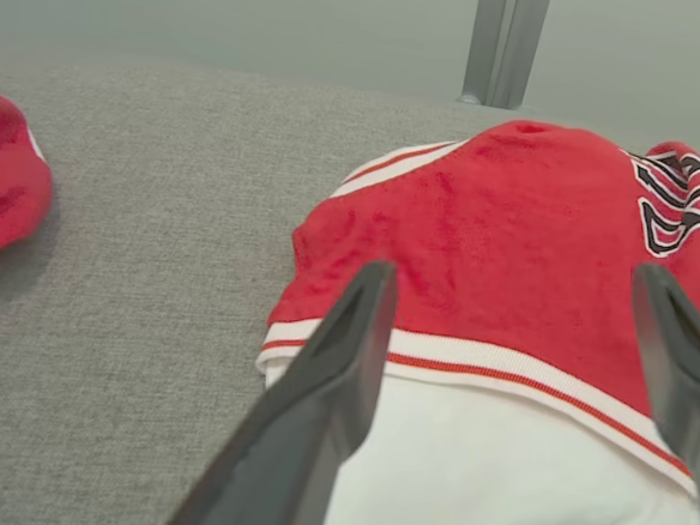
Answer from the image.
<question>How much larger is the depth of point 495,90 than that of point 611,319, in centimeters? Digits only.</question>
<answer>52.4</answer>
<question>Depth reading at point 143,465, in centimeters? Digits only.</question>
<answer>18.8</answer>
<question>What depth does the camera see point 5,131 at, in centimeters? Digits only.</question>
<answer>27.5</answer>
<question>What depth would a depth sensor at the camera report for point 533,158, in centimeters? Digits only.</question>
<answer>22.4</answer>
<question>Let me check the distance from point 533,158 to point 143,465. In centimeters, please. Digits only.</question>
<answer>16.9</answer>
<question>Is point 24,48 nearer to the point the photo was taken from than point 13,269? Return a boolean.</question>
<answer>false</answer>
<question>Kindly provide the distance between point 495,90 and point 5,131. In centimeters, please. Digits only.</question>
<answer>56.8</answer>
